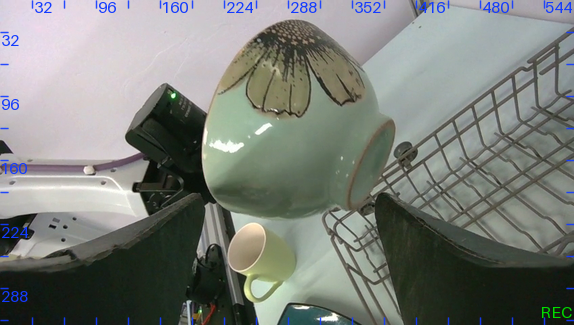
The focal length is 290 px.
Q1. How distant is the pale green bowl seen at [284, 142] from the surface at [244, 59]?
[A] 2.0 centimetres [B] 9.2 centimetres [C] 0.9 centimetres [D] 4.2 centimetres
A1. D

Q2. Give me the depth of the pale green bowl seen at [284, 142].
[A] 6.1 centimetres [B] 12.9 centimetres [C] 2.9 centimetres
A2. B

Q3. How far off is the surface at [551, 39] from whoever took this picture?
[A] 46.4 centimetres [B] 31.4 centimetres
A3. A

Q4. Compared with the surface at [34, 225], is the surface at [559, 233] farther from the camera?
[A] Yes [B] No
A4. B

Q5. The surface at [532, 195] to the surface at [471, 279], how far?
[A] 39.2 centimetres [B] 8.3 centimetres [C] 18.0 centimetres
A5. A

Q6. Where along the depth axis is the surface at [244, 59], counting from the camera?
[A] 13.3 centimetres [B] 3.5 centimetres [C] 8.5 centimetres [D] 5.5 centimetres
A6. A

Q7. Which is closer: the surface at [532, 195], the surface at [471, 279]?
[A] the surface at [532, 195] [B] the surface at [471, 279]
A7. B

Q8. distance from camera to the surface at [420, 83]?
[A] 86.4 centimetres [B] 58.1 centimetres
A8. B

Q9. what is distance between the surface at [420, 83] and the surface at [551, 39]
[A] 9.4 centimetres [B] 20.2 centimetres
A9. B

